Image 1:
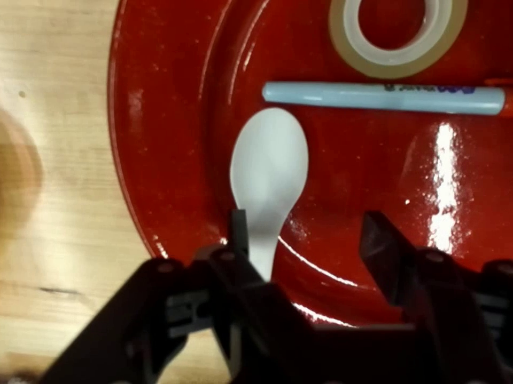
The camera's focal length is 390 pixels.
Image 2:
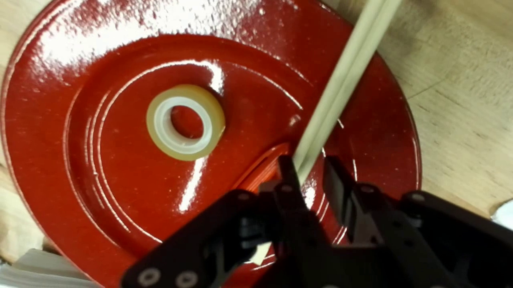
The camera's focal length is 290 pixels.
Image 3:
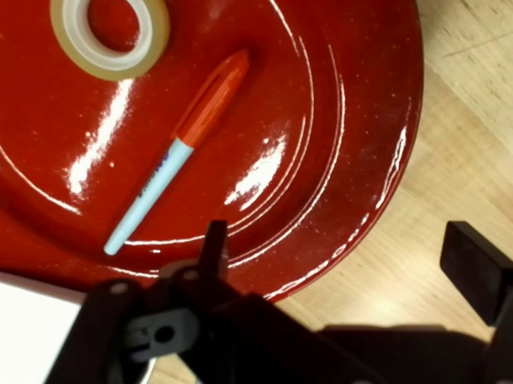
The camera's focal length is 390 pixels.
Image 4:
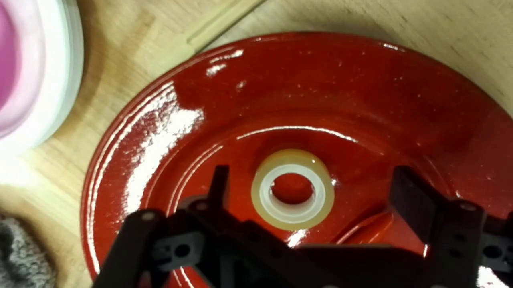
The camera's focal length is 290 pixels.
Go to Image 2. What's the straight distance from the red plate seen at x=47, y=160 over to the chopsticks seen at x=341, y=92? About 19.1 centimetres.
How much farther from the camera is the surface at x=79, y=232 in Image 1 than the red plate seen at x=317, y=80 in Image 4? 6.2 centimetres.
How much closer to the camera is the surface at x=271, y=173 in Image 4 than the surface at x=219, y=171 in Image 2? 3.5 centimetres.
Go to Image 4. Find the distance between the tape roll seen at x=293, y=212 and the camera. About 17.0 centimetres.
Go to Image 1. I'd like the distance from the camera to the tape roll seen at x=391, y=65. About 14.9 centimetres.
